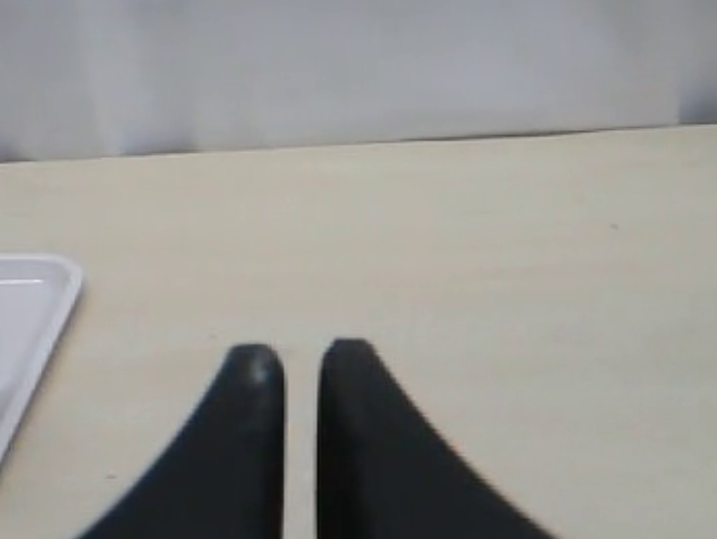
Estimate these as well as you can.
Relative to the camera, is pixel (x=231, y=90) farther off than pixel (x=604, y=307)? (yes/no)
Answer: Yes.
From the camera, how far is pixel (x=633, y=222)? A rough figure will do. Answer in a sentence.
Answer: In this image, the depth of pixel (x=633, y=222) is roughly 0.62 m.
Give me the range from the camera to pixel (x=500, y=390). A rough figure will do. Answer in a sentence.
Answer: The photo places pixel (x=500, y=390) at a depth of 0.48 m.
